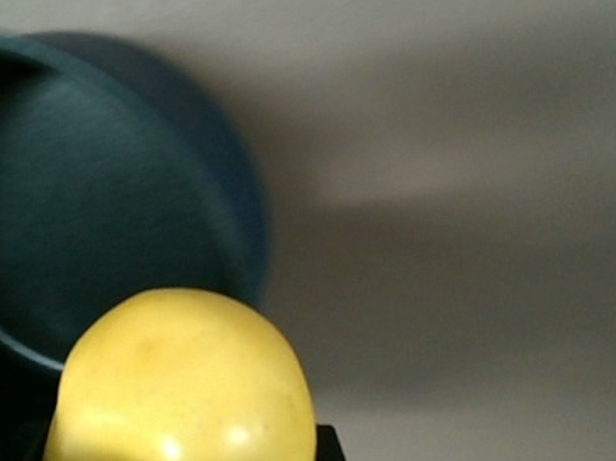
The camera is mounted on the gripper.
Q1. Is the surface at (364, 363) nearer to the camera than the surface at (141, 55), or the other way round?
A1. the surface at (141, 55)

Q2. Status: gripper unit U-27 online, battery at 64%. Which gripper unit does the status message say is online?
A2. U-27

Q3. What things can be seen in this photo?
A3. a rounded yellow object, a dark blue-green round container, a greyish surface, black parts at the bottom edge

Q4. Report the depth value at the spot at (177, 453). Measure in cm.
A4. about 11.8 centimeters

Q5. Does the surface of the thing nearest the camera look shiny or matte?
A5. shiny, with bright highlights

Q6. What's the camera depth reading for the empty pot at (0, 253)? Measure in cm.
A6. about 27.2 centimeters

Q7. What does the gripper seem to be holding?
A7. a smooth, rounded yellow object

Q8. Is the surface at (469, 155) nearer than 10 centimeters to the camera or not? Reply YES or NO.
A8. NO

